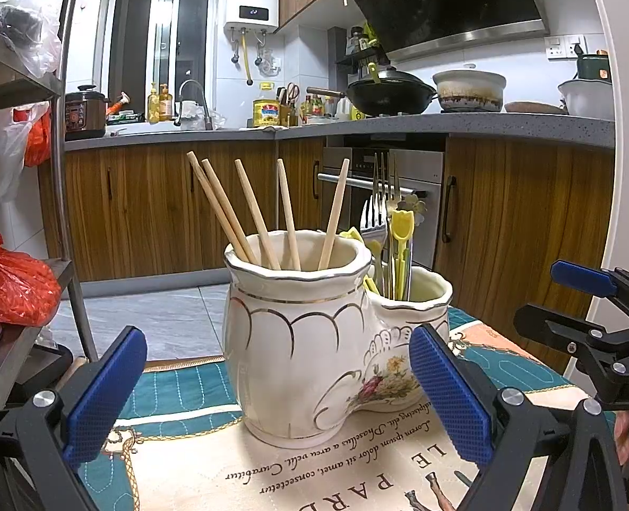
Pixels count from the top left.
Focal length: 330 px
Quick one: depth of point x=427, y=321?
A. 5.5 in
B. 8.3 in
B.

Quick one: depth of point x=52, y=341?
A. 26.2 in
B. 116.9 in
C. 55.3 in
A.

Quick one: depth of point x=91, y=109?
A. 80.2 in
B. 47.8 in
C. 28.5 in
B.

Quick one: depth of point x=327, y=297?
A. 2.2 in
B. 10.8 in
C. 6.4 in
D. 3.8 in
C.

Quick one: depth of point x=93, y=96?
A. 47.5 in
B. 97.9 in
A.

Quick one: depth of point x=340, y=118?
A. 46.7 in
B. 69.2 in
B.

